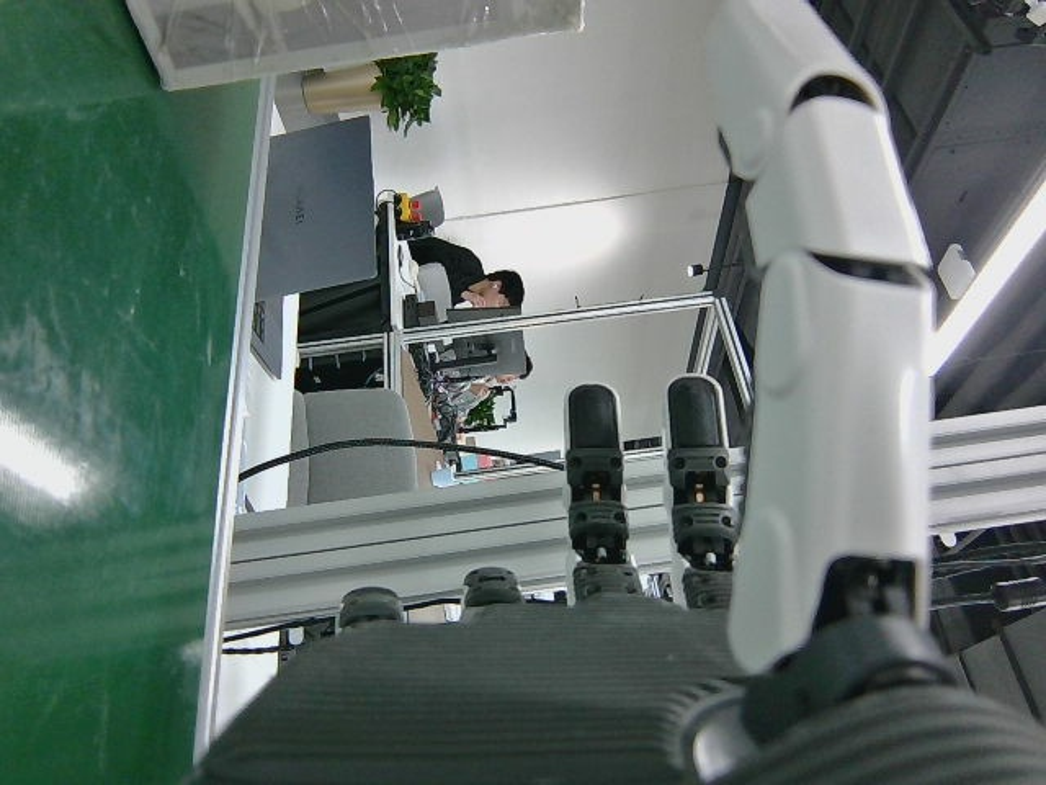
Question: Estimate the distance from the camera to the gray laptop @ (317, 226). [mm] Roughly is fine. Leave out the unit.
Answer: 1094

